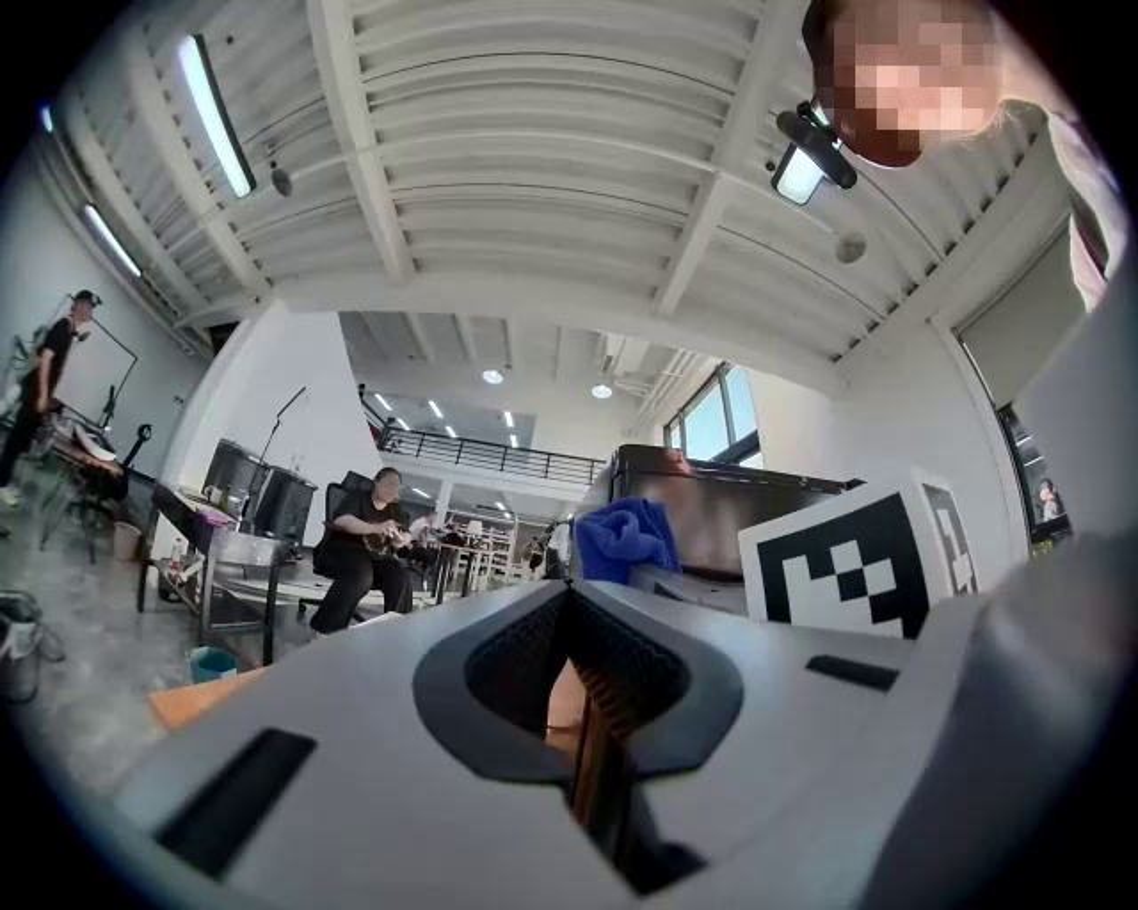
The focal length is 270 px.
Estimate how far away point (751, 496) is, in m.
0.244
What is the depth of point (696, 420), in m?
5.378
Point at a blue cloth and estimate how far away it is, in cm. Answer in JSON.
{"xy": [630, 532], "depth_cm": 18.5}
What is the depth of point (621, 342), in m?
4.934
